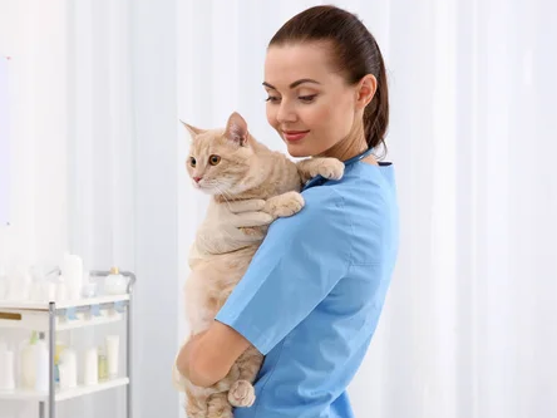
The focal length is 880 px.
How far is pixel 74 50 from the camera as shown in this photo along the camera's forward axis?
11.9 feet

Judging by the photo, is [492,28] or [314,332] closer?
[314,332]

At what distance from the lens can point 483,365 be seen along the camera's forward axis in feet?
9.86

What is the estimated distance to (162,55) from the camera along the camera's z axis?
11.6 ft

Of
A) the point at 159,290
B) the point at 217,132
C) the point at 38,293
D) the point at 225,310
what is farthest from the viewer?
the point at 159,290

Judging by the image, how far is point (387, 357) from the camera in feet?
10.2

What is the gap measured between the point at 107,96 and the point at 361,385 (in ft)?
5.04

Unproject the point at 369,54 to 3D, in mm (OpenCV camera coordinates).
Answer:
(124, -210, 1206)

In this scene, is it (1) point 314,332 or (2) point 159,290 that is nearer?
(1) point 314,332

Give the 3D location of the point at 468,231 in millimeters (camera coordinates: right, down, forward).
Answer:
(654, 78, 3039)

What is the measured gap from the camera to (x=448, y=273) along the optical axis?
305 centimetres

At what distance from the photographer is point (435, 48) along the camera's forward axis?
3.06m

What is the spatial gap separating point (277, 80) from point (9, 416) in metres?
2.55

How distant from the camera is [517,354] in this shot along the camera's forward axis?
2974 millimetres

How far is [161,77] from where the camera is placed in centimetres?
354

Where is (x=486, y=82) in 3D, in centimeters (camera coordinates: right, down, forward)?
(71, -43, 302)

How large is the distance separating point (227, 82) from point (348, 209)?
2.30 meters

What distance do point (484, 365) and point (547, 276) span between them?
37 centimetres

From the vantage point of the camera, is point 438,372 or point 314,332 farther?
point 438,372

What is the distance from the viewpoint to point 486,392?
118 inches

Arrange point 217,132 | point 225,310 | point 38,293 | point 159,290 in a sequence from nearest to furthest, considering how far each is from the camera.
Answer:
point 225,310
point 217,132
point 38,293
point 159,290

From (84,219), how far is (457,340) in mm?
1574

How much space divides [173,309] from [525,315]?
1358 millimetres
